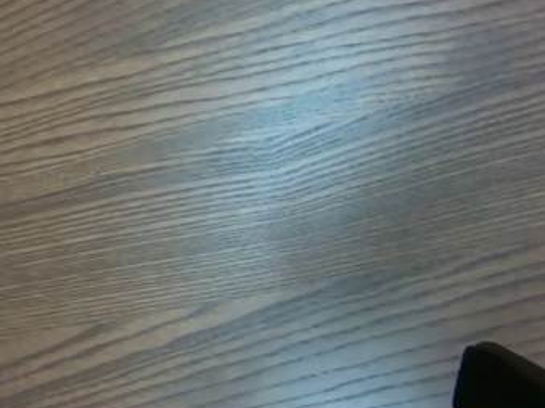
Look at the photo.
Kindly provide the distance between the desk at pixel (219, 116) and pixel (352, 155).
Answer:
About 8.2 cm
From where this photo was taken, how far away is pixel (397, 177)?
Answer:
About 30.6 cm
Depth to pixel (391, 40), please.
Answer:
About 30.1 cm
Range to the desk at pixel (219, 116)?
Answer:
About 31.5 cm
Distance between pixel (42, 148) and pixel (163, 399) please
Answer:
About 18.0 cm
What's the camera depth reading for pixel (352, 155)?
Answer:
About 30.8 cm
Report the depth value at pixel (529, 121).
Answer:
About 29.7 cm
What's the distance between pixel (397, 177) and pixel (269, 220)?
Answer:
About 7.8 cm
